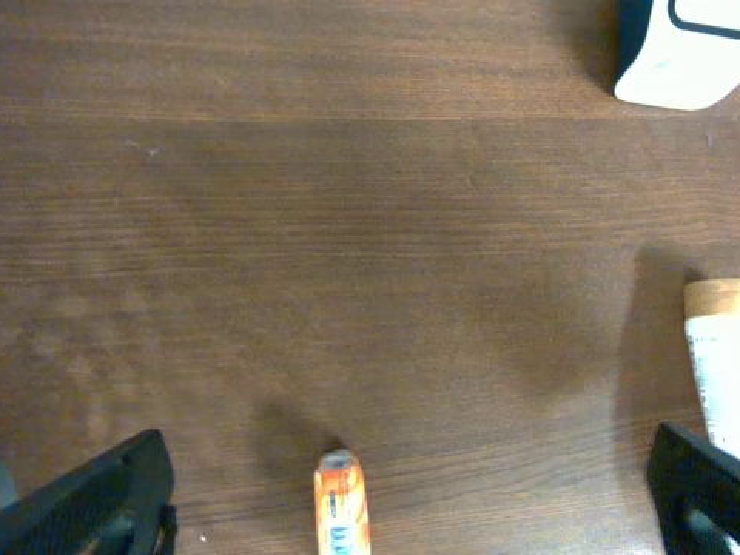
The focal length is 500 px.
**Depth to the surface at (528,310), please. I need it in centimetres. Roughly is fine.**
36 cm.

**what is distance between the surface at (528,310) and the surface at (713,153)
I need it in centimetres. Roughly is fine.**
21 cm.

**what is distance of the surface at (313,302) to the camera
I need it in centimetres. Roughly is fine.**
35 cm.

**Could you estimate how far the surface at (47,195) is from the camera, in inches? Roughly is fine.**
14 in.

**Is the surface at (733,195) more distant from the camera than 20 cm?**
Yes.

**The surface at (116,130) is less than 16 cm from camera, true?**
No.

